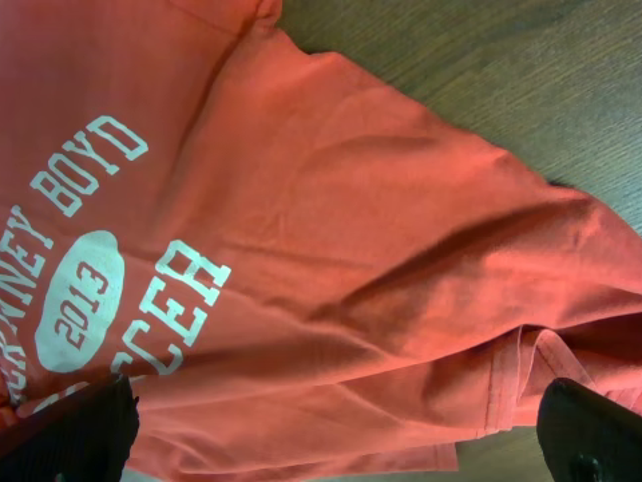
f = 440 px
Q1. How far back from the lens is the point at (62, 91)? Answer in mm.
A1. Around 312 mm.

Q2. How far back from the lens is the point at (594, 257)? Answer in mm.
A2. Around 229 mm.

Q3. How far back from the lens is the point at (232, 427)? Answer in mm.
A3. Around 336 mm.

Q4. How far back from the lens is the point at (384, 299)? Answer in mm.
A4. Around 274 mm.

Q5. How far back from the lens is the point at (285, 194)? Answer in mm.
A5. Around 286 mm.

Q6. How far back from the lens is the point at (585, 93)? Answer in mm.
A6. Around 229 mm.

